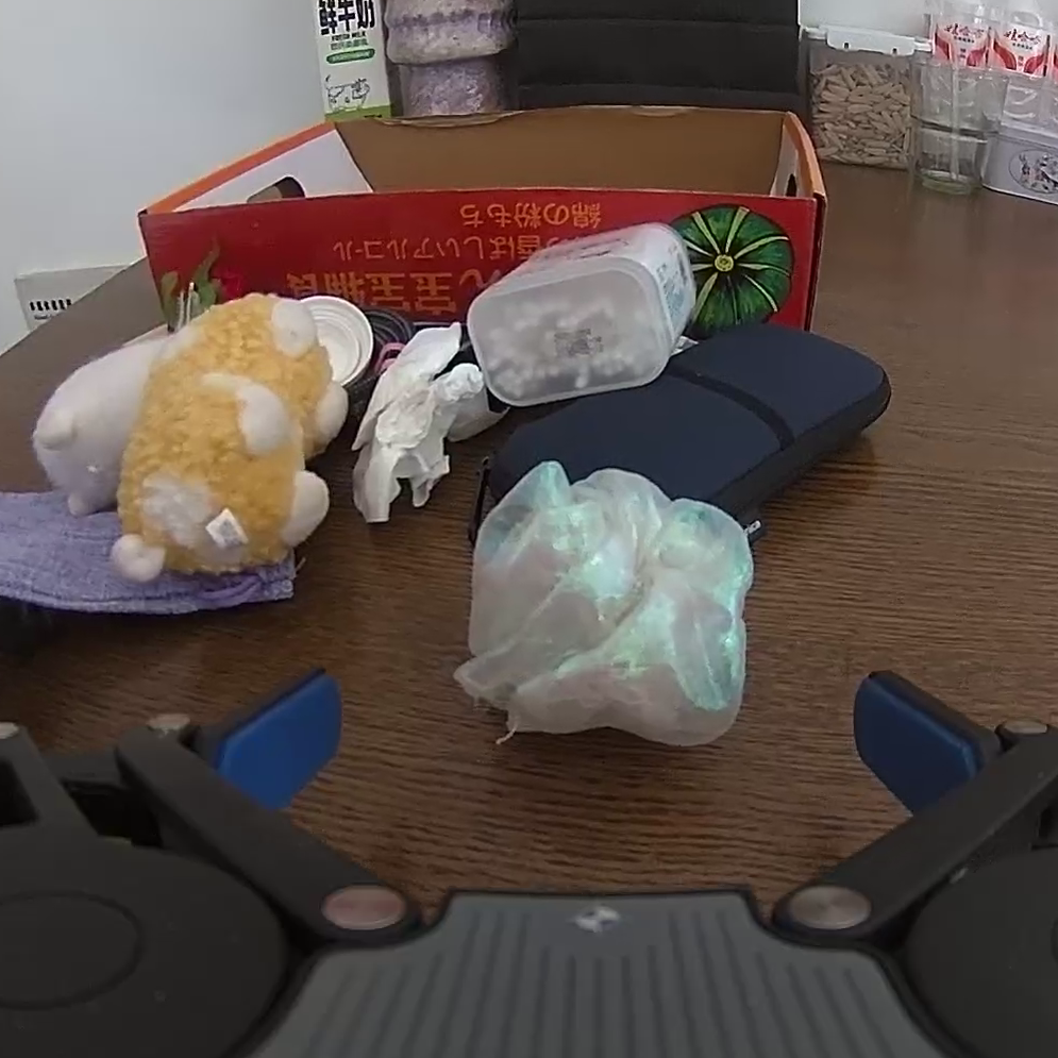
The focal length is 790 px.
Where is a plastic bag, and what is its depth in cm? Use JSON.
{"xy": [607, 591], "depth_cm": 15.1}
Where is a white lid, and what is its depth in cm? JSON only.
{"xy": [341, 328], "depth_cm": 29.8}
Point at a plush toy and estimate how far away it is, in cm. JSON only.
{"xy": [240, 395], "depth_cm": 19.9}
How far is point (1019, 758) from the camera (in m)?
0.077
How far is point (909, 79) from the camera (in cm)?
59.2
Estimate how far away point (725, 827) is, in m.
0.160
